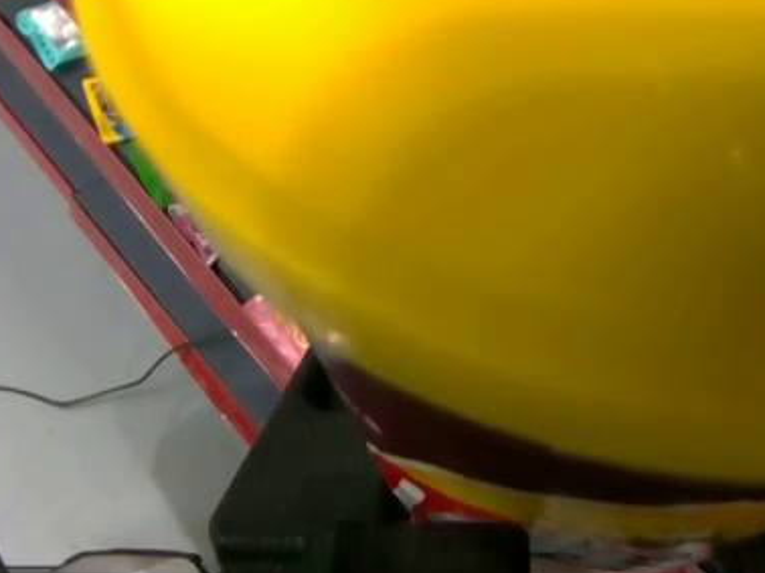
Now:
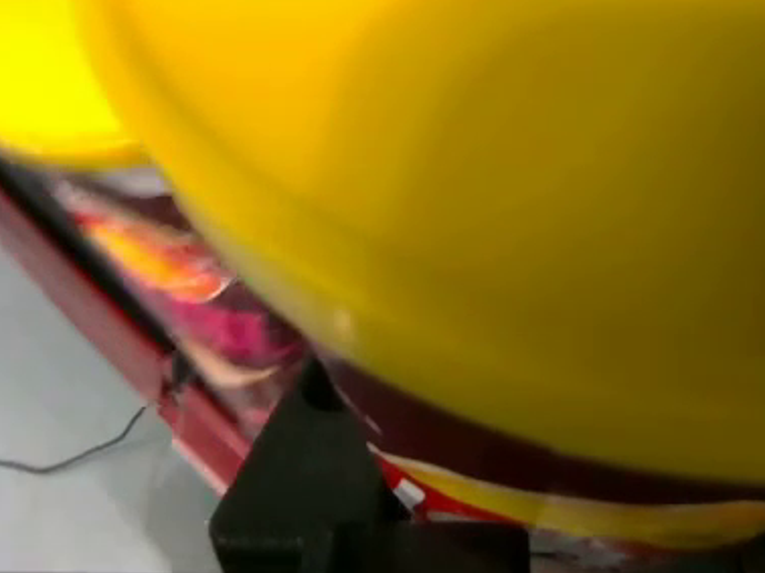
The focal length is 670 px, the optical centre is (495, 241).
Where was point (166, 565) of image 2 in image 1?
[171, 512]
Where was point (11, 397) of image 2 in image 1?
[39, 333]
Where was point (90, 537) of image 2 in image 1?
[99, 473]
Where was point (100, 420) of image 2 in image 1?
[121, 364]
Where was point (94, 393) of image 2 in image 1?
[118, 338]
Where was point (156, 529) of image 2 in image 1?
[164, 474]
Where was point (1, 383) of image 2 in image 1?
[31, 319]
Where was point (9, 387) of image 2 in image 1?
[38, 323]
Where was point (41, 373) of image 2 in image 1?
[70, 314]
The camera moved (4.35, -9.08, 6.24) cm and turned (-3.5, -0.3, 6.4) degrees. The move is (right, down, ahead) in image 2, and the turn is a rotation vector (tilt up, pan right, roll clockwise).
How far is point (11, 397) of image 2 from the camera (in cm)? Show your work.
In image 1: (39, 333)
Lens distortion: small
With the camera's turn undone = (39, 333) rotated by (3.5, 0.3, -6.4) degrees = (59, 341)
Disparity in y = 341 − 397 = -56 px
Pixels from centre = 341 − 241 = 100 px
Depth = (focal length × move down − pixels from centre × move ahead) / disparity = (670 × (-9.08) − 100 × 6.24) / (-56) = (-6083.6 − 624) / (-56) = -6707.6 / (-56) = 119.8 cm
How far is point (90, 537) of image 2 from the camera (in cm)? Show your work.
In image 1: (99, 473)
Lens distortion: small
With the camera's turn undone = (99, 473) rotated by (3.5, 0.3, -6.4) degrees = (137, 469)
Disparity in y = 469 − 537 = -68 px
Pixels from centre = 469 − 241 = 228 px
Depth = (focal length × move down − pixels from centre × move ahead) / disparity = (670 × (-9.08) − 228 × 6.24) / (-68) = (-6083.6 − 1422.72) / (-68) = -7506.32 / (-68) = 110.4 cm
